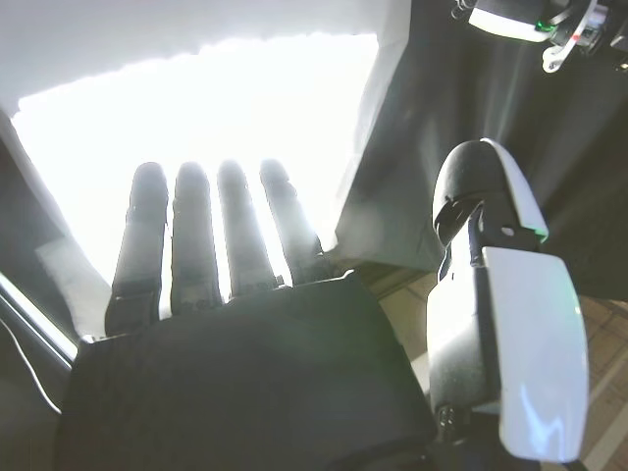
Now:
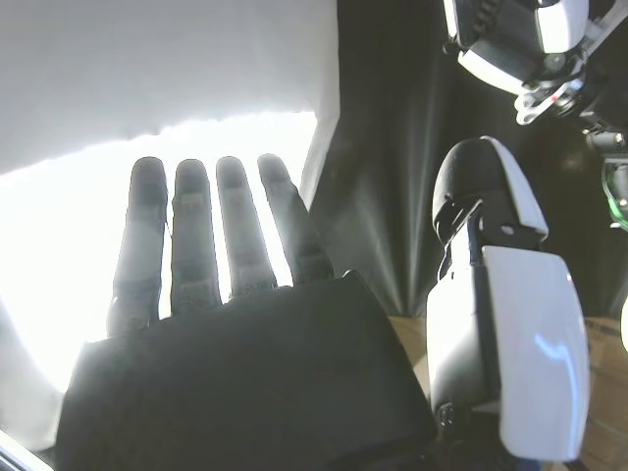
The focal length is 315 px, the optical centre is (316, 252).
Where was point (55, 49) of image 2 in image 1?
out of view
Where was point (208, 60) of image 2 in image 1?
out of view
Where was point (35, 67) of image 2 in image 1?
out of view
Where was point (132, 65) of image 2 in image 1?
out of view
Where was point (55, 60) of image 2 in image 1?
out of view
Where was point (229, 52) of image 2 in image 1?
out of view
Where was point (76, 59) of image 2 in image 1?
out of view
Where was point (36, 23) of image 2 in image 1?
out of view
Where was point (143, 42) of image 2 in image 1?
out of view
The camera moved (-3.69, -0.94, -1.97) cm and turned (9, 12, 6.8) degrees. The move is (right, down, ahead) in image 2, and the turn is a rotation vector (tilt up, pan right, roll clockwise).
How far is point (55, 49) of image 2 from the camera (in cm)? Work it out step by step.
Same point in image 1: out of view, so can't triangulate
Depth ≈ 22.2 cm
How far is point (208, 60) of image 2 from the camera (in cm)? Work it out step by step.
Same point in image 1: out of view, so can't triangulate
Depth ≈ 31.2 cm
